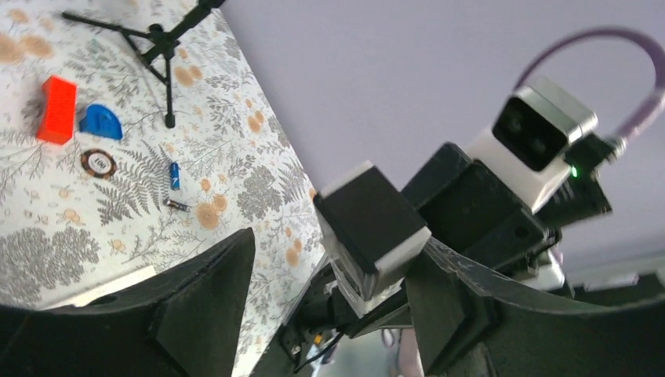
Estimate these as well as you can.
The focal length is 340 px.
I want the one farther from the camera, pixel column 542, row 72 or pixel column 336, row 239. pixel column 542, row 72
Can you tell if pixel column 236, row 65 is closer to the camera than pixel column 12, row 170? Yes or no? No.
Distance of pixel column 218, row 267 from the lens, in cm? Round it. 10
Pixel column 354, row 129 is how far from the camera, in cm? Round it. 83
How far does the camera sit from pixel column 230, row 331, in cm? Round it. 11
